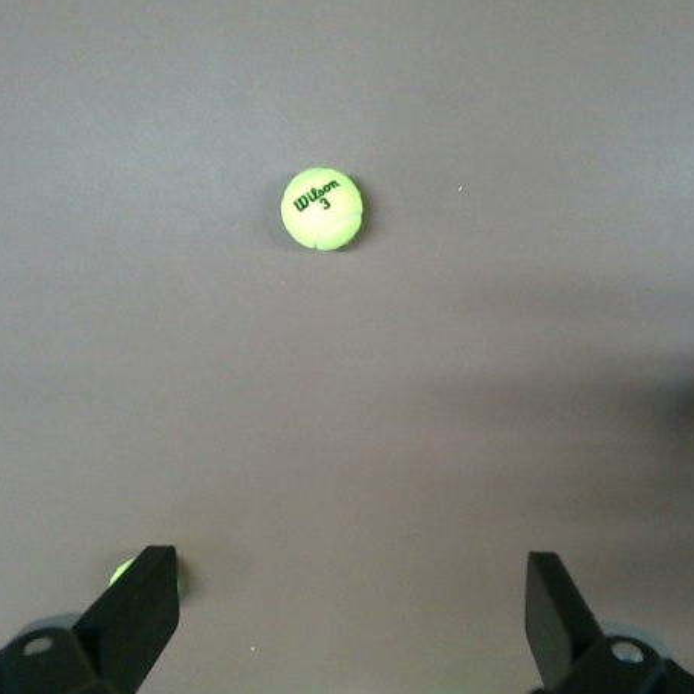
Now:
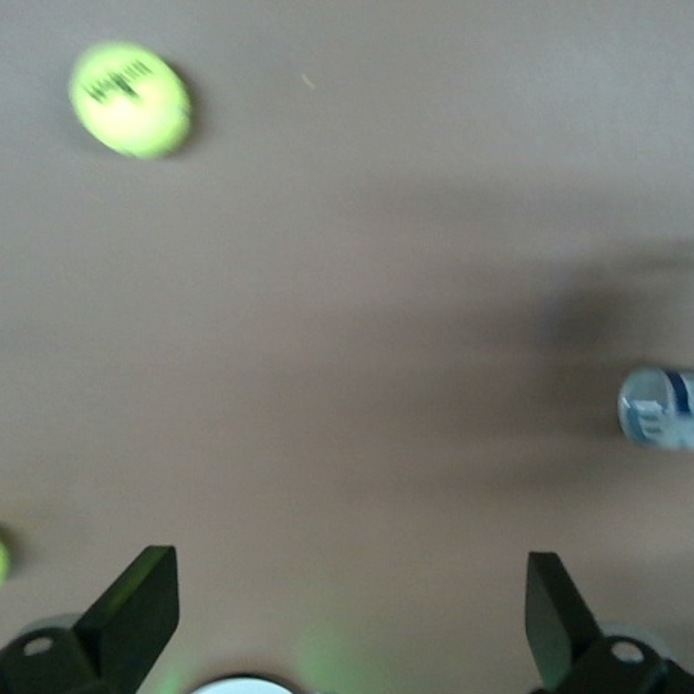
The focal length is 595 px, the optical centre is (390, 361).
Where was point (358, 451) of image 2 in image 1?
[490, 513]
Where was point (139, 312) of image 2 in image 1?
[309, 377]
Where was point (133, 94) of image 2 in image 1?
[327, 203]
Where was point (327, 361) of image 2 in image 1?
[466, 426]
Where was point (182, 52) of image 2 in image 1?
[361, 170]
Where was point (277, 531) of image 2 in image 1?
[411, 584]
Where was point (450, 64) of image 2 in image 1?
[581, 170]
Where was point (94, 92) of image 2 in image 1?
[297, 203]
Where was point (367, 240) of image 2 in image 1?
[505, 319]
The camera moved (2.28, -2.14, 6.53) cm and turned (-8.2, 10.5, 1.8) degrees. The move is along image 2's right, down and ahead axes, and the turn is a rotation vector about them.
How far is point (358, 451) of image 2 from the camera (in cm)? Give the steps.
Match in image 1: (490, 513)
Lens distortion: small
With the camera's turn undone = (490, 513) rotated by (8.2, -10.5, -1.8) degrees = (382, 422)
Shift in y = 422 - 451 = -29 px
Pixels from centre = 422 - 361 = 61 px
Depth = (focal length * move down - pixels from centre * move ahead) / shift = (595 * (-2.14) - 61 * 6.53) / (-29) = (-1273.3 - 398.33) / (-29) = -1671.63 / (-29) = 57.6 cm
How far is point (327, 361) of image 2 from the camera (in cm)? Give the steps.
Match in image 1: (466, 426)
Lens distortion: small
With the camera's turn undone = (466, 426) rotated by (8.2, -10.5, -1.8) degrees = (357, 340)
Shift in x = 357 - 327 = 30 px
Pixels from centre = 357 - 390 = -33 px
Depth = (focal length * move right - pixels from centre * move ahead) / shift = (595 * 2.28 - (-33) * 6.53) / 30 = (1356.6 - (-215.49)) / 30 = 1572.09 / 30 = 52.4 cm
